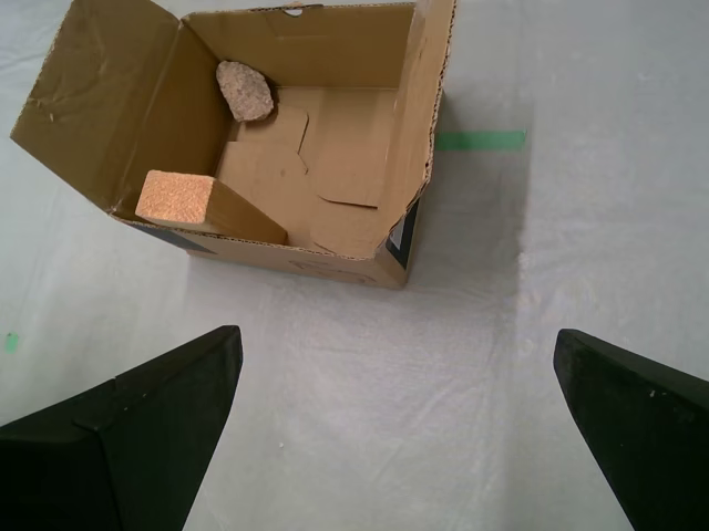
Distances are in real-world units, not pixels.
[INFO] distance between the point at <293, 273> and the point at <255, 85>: 8.0 in.
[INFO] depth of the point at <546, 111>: 14.8 in.
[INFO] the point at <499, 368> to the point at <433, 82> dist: 8.6 in.
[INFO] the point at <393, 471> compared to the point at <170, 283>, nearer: The point at <393, 471>.
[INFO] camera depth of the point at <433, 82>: 9.0 in.
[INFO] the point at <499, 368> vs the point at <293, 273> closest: The point at <499, 368>.
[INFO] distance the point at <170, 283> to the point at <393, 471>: 11.3 in.
